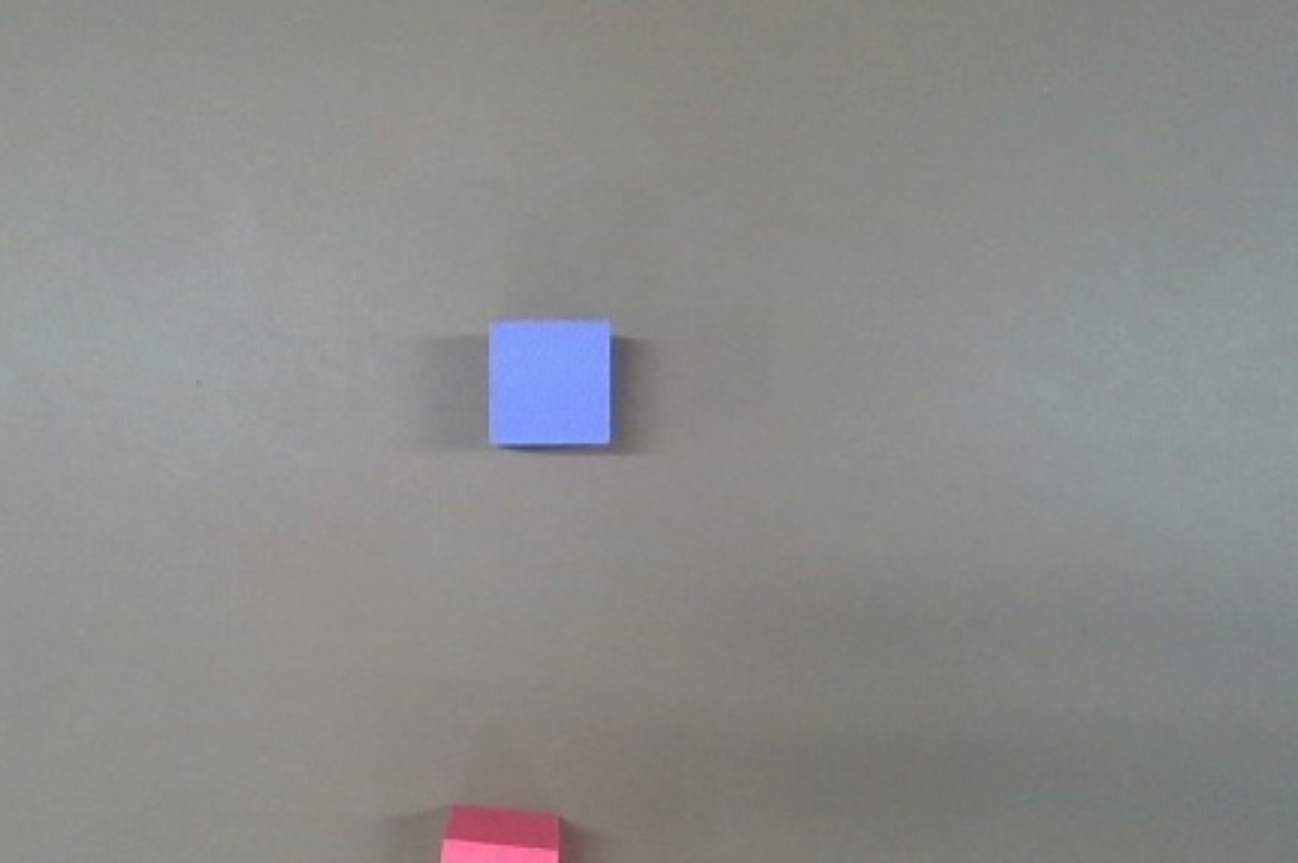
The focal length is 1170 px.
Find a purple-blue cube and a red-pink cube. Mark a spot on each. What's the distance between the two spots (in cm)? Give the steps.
Purple-blue cube: at (547, 360), depth ~ 58.1 cm
Red-pink cube: at (499, 852), depth ~ 61.0 cm
Gap across the image ~ 25.2 cm
Depth gap = 61.0 - 58.1 = 2.9 cm
Distance = sqrt(gap across the image**2 + depth gap**2) = sqrt(25.2**2 + 2.9**2) = 25.4 cm
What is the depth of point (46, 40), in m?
0.63
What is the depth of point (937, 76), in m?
0.62
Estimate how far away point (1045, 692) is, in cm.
65.1
